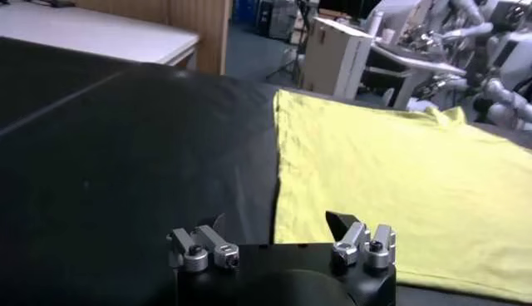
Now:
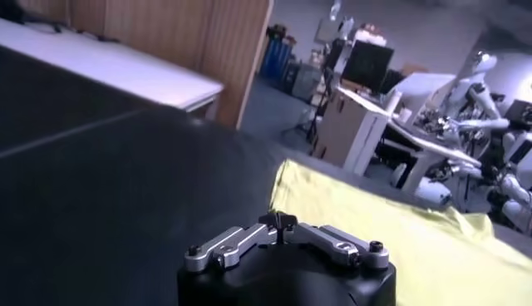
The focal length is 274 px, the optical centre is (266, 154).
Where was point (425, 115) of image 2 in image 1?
[408, 34]
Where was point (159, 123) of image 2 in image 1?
[144, 81]
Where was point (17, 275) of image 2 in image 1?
[62, 224]
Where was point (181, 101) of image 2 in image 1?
[160, 57]
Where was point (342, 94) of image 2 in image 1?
[321, 24]
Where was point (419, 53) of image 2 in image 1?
out of view
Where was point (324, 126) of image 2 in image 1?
[308, 62]
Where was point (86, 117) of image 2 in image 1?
[70, 86]
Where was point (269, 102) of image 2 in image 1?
[248, 48]
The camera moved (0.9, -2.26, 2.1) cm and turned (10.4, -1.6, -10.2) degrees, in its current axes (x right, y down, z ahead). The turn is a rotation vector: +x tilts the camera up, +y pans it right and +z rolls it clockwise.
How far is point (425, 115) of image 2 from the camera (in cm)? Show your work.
In image 1: (408, 34)
Lens distortion: small
Corrected for the turn = (408, 34) rotated by (-10.4, 1.6, 10.2) degrees = (424, 114)
Shift in x = 424 - 425 = -1 px, too small to triangulate
Estimated depth ~ 305.1 cm
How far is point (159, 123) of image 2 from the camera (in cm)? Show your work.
In image 1: (144, 81)
Lens distortion: small
Corrected for the turn = (144, 81) rotated by (-10.4, 1.6, 10.2) degrees = (167, 114)
Shift in y = 114 - 123 = -9 px, too small to triangulate
Estimated depth ~ 56.9 cm
